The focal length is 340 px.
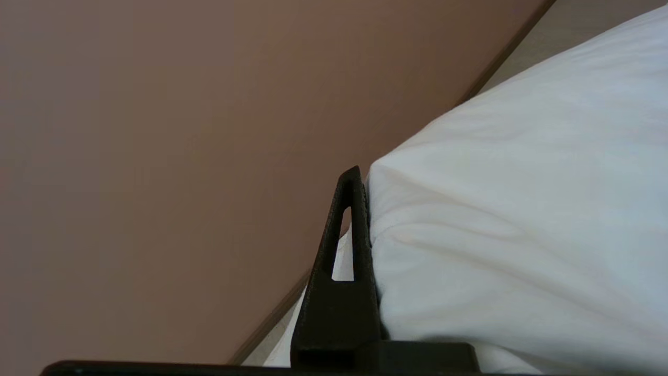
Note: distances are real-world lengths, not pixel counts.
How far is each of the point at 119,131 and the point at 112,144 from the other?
2.8cm

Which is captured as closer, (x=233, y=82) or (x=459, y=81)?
(x=233, y=82)

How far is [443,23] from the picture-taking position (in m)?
0.961

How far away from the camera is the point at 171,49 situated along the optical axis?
0.636 m

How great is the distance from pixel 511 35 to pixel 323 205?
0.859m

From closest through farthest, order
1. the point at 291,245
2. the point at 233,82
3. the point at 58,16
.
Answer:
the point at 58,16
the point at 233,82
the point at 291,245

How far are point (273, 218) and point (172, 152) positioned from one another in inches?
11.55

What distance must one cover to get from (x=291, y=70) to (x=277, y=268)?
501 millimetres

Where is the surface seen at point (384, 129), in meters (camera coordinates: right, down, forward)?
(0.145, -0.167, 0.981)

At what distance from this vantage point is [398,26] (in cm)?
88.2

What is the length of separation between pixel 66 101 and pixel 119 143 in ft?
0.338

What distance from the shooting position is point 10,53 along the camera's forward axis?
0.520 meters

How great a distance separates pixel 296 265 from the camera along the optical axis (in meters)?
0.954

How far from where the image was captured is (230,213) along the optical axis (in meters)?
0.800

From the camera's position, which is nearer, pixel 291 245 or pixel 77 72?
pixel 77 72

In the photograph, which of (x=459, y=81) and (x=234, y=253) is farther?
(x=459, y=81)

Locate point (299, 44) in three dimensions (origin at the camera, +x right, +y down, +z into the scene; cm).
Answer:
(-7.4, -31.6, 75.6)

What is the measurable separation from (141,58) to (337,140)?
470mm

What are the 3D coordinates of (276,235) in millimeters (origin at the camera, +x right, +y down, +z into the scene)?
(-148, 123, 889)

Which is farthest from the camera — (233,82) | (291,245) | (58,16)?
(291,245)

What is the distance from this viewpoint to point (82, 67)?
0.576 m

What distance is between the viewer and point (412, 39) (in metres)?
0.920

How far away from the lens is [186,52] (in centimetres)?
65.1
